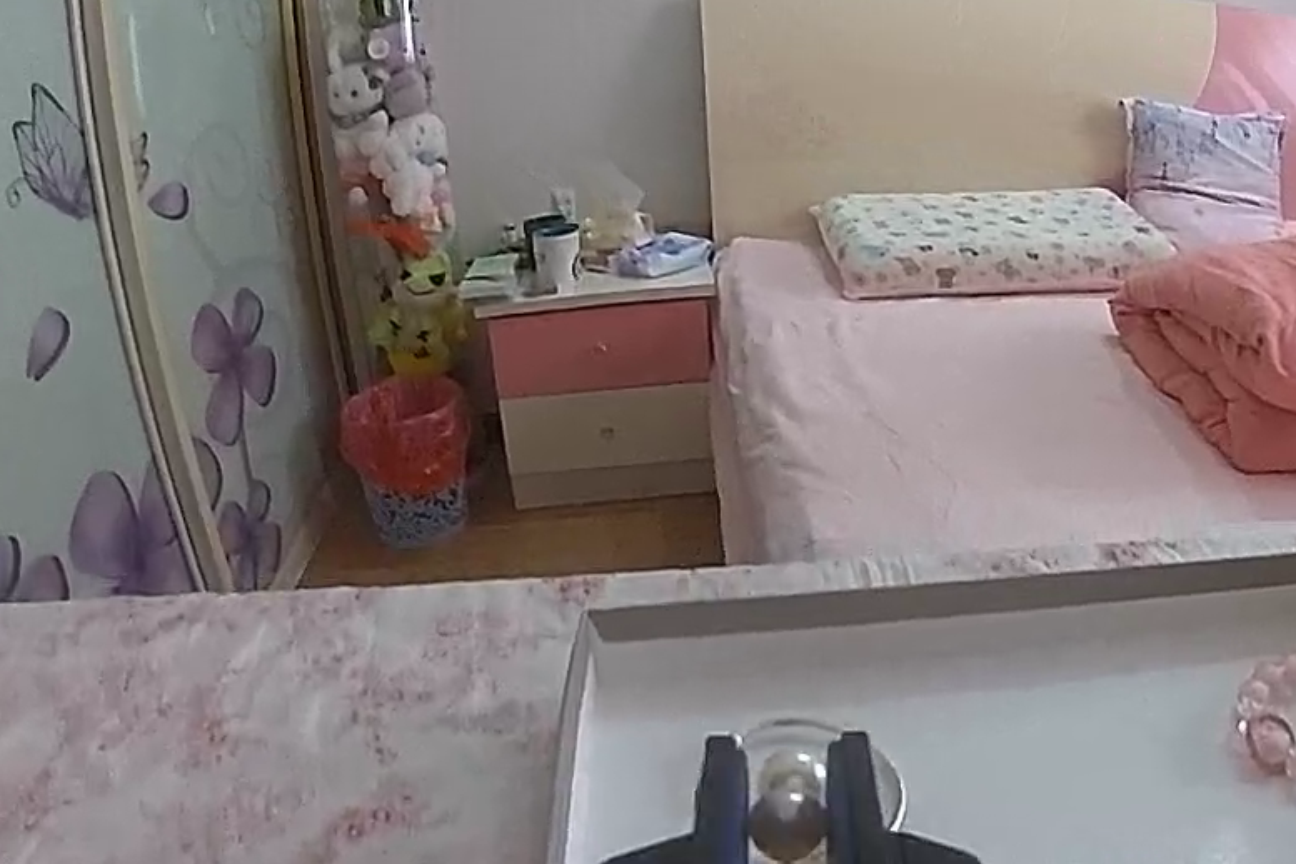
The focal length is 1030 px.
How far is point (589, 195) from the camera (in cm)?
216.3
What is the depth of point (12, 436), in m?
1.013
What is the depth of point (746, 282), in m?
1.914
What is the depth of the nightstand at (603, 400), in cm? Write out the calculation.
Real size ≈ 46.8 cm
Opposite edges: (592, 273), (612, 499)
Apparent size = √((612 - 592)² + (499 - 273)²) = 227 px
Distance from the camera = focal length × real size / apparent size = 1030 × 46.8 / 227 = 212.4 cm
